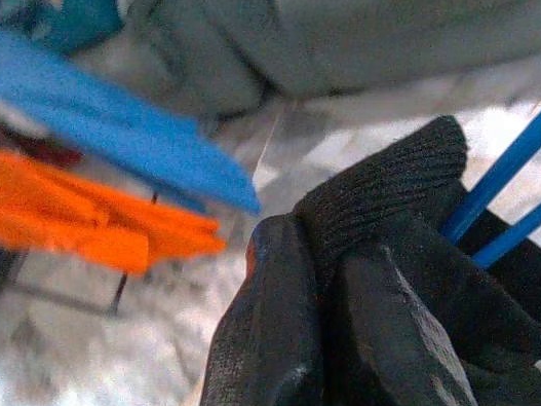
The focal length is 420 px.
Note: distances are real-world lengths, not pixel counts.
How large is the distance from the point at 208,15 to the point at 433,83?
567 mm

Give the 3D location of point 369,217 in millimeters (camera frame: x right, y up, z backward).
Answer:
(18, -3, -74)

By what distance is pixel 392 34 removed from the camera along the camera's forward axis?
86.7cm

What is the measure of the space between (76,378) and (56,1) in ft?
3.277

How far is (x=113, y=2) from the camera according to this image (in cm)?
104.3

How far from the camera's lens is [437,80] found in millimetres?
1020

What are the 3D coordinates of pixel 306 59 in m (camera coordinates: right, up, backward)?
(0.087, 0.346, -1.010)

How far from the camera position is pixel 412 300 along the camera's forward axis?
0.214 feet

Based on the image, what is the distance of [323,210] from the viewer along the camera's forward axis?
0.076 m

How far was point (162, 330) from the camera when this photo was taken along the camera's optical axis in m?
1.094

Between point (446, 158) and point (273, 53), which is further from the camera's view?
point (273, 53)

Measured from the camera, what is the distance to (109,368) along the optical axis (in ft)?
3.700

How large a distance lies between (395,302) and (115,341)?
1.246 m

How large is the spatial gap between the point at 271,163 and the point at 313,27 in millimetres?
407

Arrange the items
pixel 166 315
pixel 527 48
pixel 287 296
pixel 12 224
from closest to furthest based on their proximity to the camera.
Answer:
1. pixel 287 296
2. pixel 12 224
3. pixel 527 48
4. pixel 166 315

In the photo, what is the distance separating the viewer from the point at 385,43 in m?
0.894

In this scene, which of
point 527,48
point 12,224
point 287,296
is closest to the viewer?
point 287,296

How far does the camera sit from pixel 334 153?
1.082 metres

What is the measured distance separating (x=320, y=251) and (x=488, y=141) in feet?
3.092

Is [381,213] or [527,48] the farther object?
[527,48]

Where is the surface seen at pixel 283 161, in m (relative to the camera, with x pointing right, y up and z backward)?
(0.038, 0.113, -1.165)

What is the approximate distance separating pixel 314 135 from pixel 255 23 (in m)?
0.335

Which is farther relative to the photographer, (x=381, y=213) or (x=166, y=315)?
(x=166, y=315)
